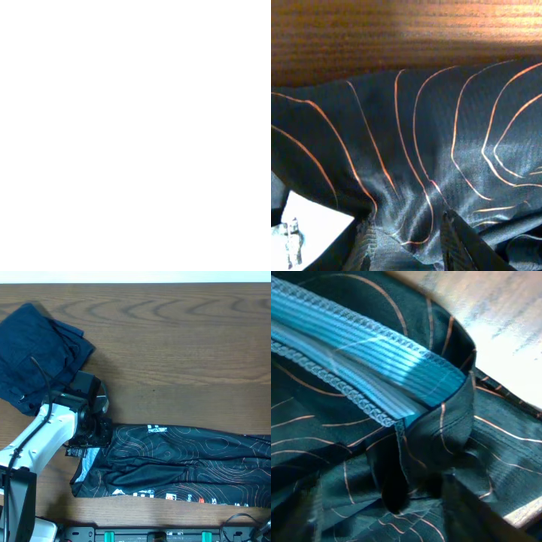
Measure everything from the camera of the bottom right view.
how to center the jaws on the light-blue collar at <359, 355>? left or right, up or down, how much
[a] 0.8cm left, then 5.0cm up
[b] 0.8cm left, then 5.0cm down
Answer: [a] 0.8cm left, then 5.0cm up
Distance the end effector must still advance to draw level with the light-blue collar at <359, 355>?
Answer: 1.8cm
